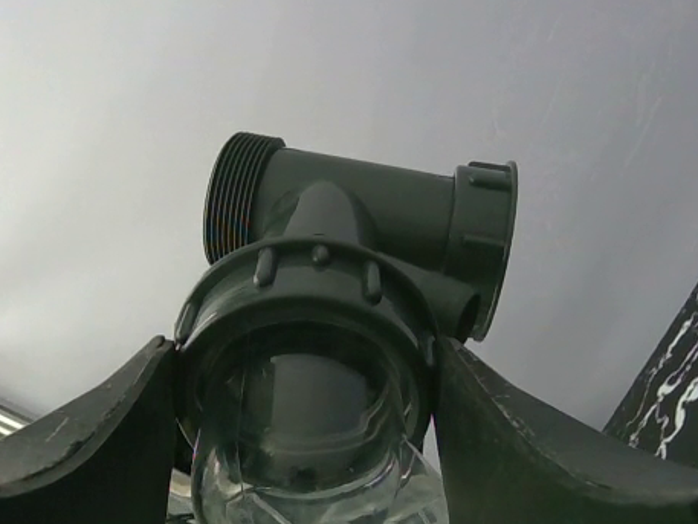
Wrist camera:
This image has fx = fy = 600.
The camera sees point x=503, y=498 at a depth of 8.6cm.
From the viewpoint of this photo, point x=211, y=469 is 12.6cm away.
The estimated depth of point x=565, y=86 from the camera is 64.7cm.
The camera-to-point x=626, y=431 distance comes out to 64.5cm.
